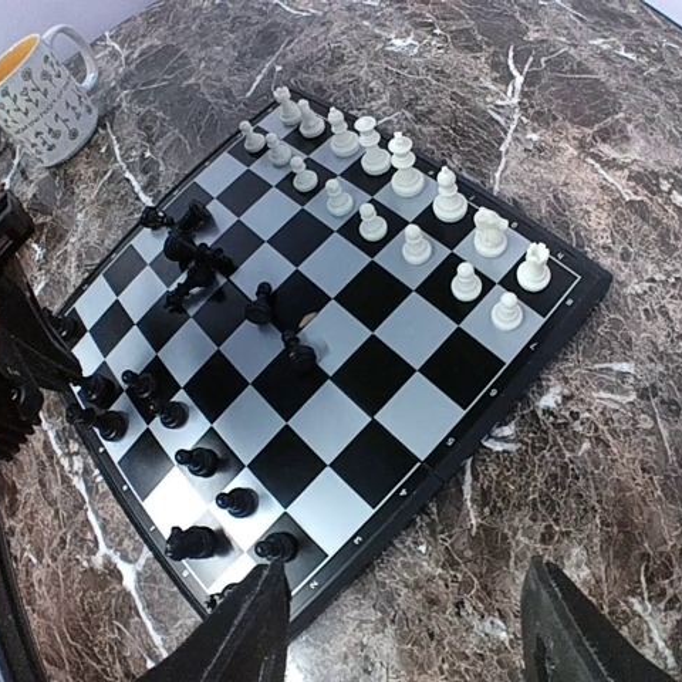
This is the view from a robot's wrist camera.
the black pawn at (240,503) sideways correction - Left 3 inches
distance camera to the board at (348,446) - 9 inches
